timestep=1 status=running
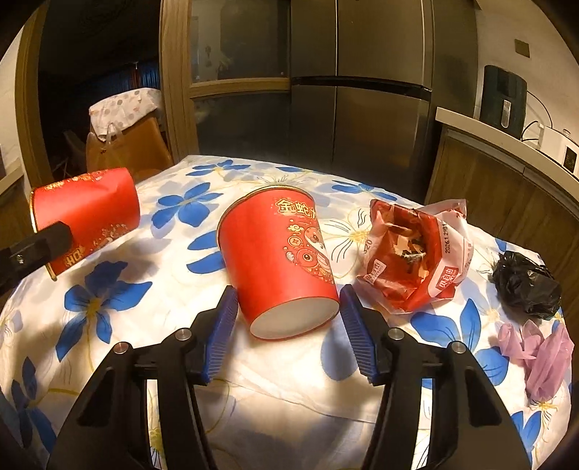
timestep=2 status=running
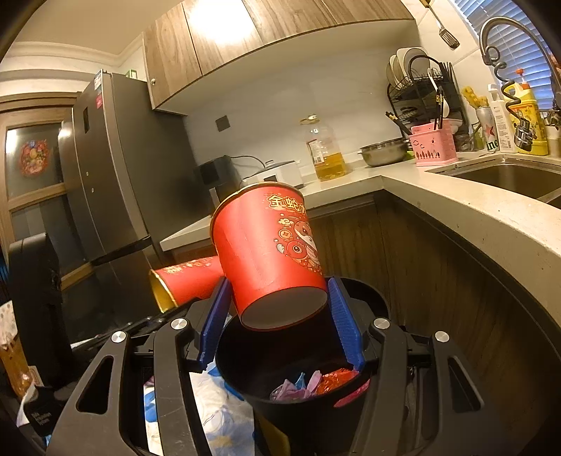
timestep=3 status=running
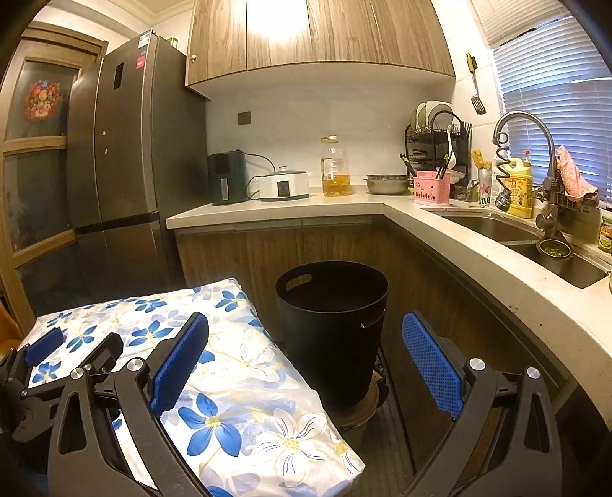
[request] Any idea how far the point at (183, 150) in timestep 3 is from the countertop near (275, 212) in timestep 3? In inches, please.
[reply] Estimated: 27.2 inches.
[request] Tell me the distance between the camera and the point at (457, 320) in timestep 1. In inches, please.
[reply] 5.1 inches or so.
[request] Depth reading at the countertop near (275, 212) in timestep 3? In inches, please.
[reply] Approximately 37.5 inches.
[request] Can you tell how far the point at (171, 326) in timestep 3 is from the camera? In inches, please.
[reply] Maybe 17.0 inches.
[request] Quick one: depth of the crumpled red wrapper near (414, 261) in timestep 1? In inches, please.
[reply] About 5.2 inches from the camera.
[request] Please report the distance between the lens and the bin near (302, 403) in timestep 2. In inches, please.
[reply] It's about 5.5 inches away.
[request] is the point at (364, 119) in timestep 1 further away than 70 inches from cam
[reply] No.
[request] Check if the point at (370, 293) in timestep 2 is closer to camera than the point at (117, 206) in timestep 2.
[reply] Yes.
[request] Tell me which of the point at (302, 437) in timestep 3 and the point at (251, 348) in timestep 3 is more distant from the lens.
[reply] I think the point at (251, 348) in timestep 3.
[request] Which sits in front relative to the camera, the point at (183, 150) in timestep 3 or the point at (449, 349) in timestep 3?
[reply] The point at (449, 349) in timestep 3, it seems.
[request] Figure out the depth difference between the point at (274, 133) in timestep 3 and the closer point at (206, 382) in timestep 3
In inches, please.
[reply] The gap is 41.9 inches.
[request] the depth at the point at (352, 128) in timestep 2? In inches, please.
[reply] About 43.8 inches from the camera.
